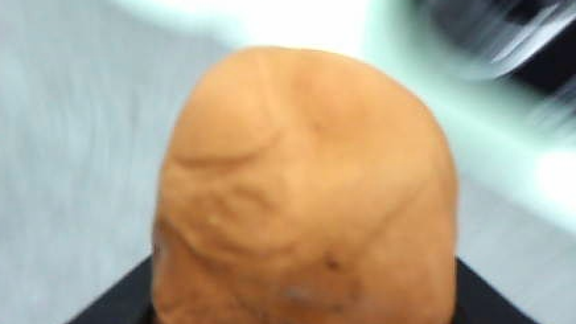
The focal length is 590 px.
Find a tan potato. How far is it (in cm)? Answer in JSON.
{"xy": [304, 224], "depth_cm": 7.7}
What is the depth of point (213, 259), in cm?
7.8
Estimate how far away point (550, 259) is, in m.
0.235
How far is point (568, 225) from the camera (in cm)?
23.1
